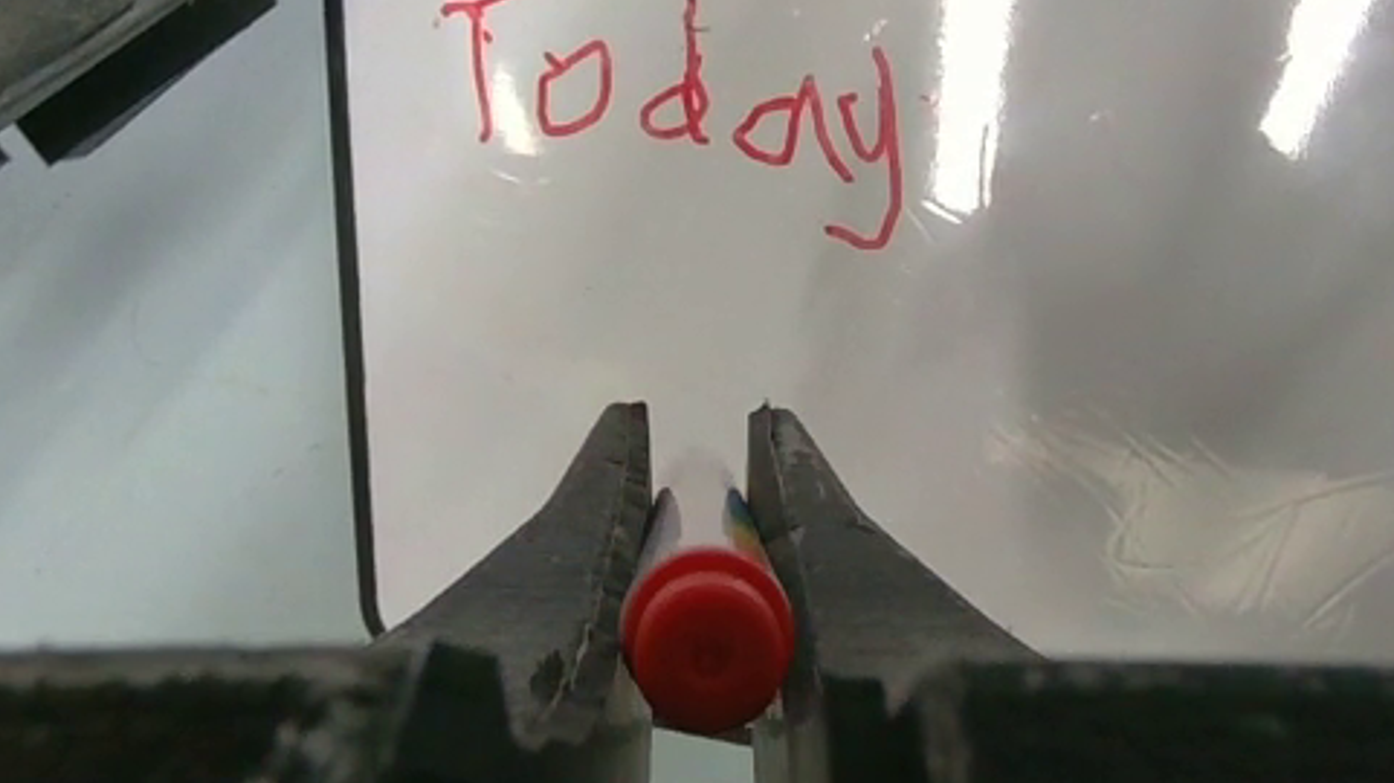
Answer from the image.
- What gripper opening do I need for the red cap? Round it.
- Roughly 1cm
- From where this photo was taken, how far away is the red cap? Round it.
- Roughly 8cm
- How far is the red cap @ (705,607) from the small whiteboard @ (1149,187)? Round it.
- Roughly 20cm
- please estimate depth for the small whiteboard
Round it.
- Roughly 26cm
